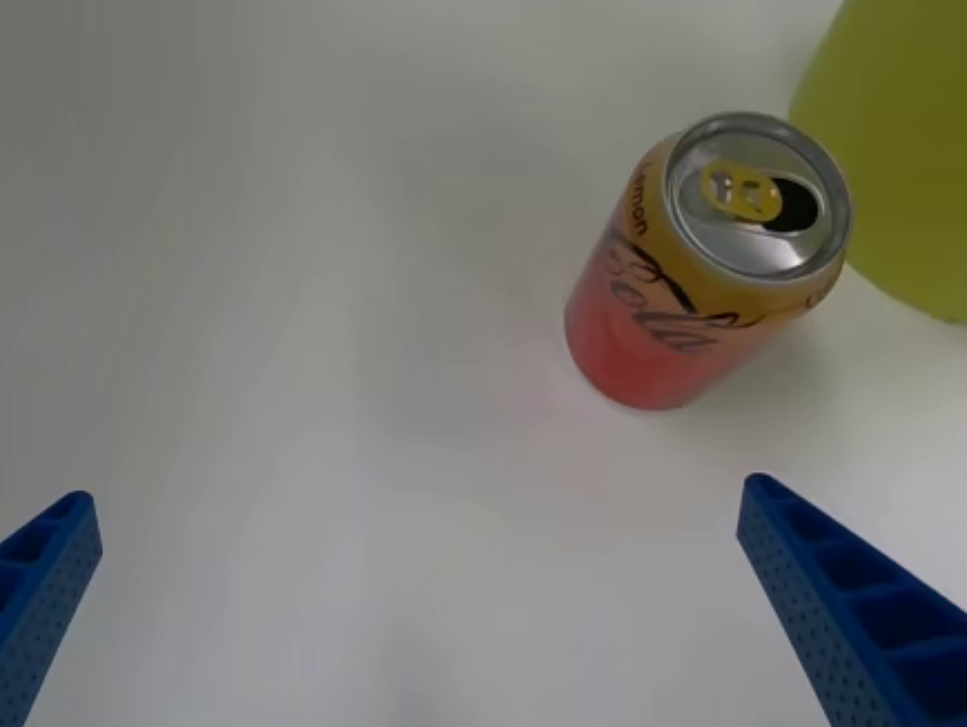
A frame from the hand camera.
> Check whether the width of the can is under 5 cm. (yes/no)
no
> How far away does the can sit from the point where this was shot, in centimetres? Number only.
24.5
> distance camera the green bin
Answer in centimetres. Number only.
30.7
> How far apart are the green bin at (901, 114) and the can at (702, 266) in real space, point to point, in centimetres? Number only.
12.3
